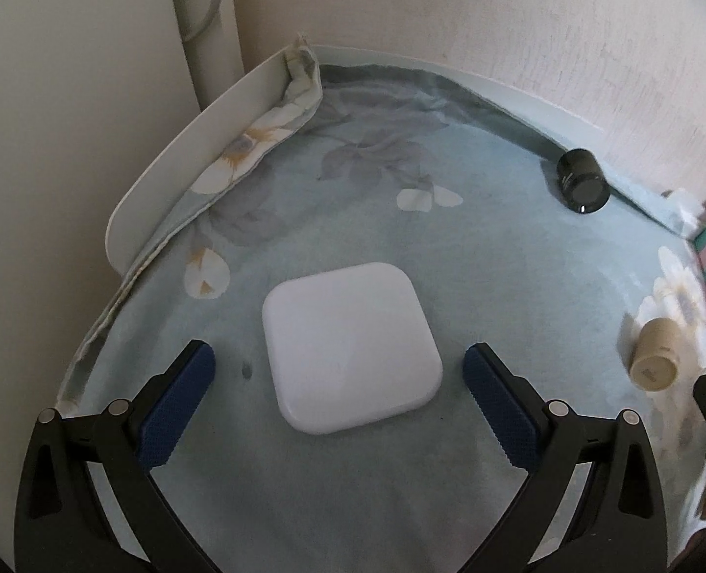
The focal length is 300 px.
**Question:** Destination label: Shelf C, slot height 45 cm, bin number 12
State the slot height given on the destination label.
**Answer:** 45 cm

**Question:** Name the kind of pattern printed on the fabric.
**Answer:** White and grey flowers

**Question:** what is distance of the spot at pixel [277, 466] to the camera
Report lengths in cm. Reply in plain English.
**Answer:** The depth is 9.7cm.

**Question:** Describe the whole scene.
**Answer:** A gripper with two black fingers and blue pads reaches over a blue-grey floral cloth with a raised rim behind it. A white rounded square object lies between the fingers. A small black cylinder and a small beige cylinder sit off to the right.

**Question:** Let me know the depth of the white rounded square case at [350, 346]. Report lengths in cm. Reply in plain English.
**Answer:** Roughly 11.3cm from the viewpoint.

**Question:** What's the depth of the floral cloth at [389, 234] in this frame, in cm? Reply in plain English.
**Answer:** About 14.6cm from the camera.

**Question:** Estimate the distance between the camera and the spot at pixel [236, 364]. Report lengths in cm. Reply in plain English.
**Answer:** It's about 11.4cm away.

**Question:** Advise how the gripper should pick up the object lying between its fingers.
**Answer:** Close the fingers gently on its opposite sides, keeping them level so the smooth surface doesn't slip.

